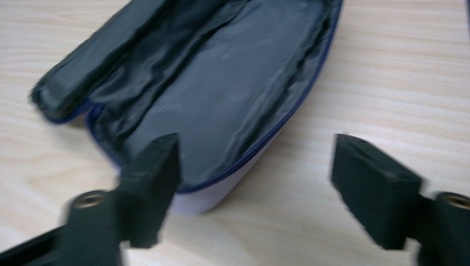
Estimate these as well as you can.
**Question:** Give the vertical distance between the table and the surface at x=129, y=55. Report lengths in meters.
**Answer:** 0.022m

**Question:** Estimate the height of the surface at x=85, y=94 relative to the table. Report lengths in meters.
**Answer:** 0.025m

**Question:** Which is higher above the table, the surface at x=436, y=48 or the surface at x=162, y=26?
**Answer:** The surface at x=162, y=26

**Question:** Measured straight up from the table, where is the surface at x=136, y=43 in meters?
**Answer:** 0.025m

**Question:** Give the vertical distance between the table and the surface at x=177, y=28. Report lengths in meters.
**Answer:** 0.016m

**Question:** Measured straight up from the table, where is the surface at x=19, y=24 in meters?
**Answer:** 0.000m

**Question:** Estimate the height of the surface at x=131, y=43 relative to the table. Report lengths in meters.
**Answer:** 0.028m

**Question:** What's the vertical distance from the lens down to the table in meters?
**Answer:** 0.155m

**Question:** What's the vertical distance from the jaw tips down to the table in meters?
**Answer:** 0.053m

